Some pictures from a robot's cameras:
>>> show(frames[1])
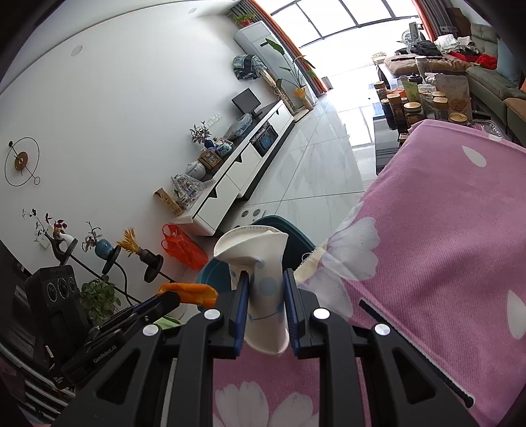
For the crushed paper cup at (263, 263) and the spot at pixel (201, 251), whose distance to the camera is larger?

the spot at pixel (201, 251)

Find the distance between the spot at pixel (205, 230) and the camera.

5 feet

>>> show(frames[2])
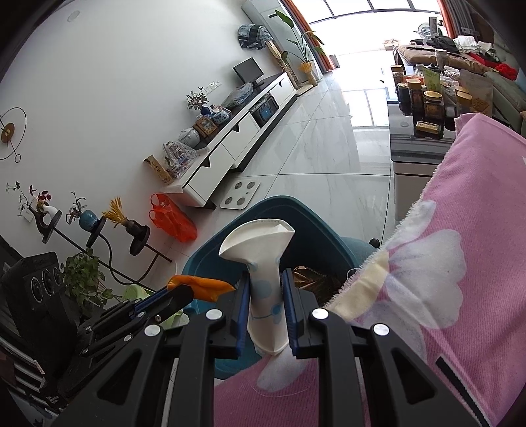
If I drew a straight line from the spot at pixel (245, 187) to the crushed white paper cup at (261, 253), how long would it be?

5 feet

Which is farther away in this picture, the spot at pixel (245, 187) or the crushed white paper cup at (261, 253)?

the spot at pixel (245, 187)

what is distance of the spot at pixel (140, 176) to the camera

4 feet

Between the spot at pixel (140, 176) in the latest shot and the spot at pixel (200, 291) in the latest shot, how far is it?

5 feet

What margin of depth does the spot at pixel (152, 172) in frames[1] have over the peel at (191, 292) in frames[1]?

4 feet

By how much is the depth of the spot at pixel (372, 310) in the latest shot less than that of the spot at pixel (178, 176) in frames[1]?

5 feet

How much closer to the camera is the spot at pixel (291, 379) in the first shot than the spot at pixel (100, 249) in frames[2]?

3 feet

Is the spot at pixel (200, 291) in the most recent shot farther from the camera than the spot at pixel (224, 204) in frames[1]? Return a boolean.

false

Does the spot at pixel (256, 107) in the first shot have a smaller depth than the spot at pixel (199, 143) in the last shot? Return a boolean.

false

